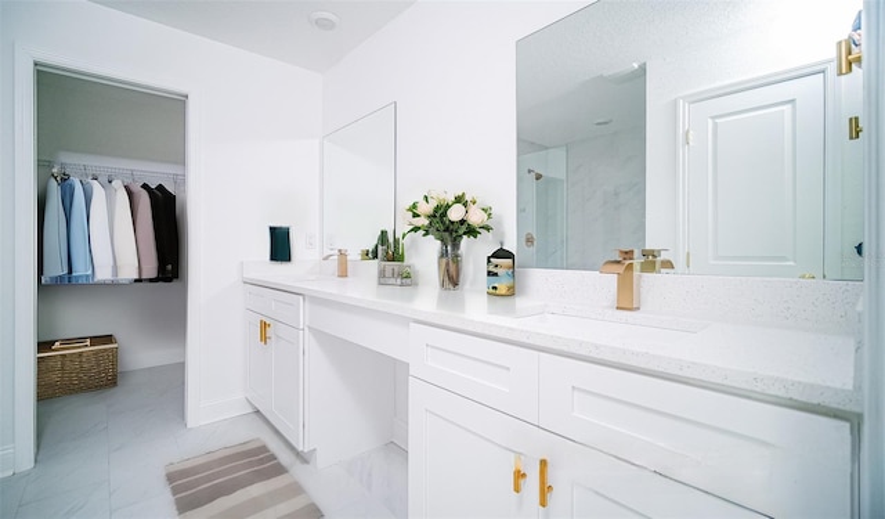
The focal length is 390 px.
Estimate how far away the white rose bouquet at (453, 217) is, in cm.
160.1
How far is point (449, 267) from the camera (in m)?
1.640
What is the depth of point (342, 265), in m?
2.465
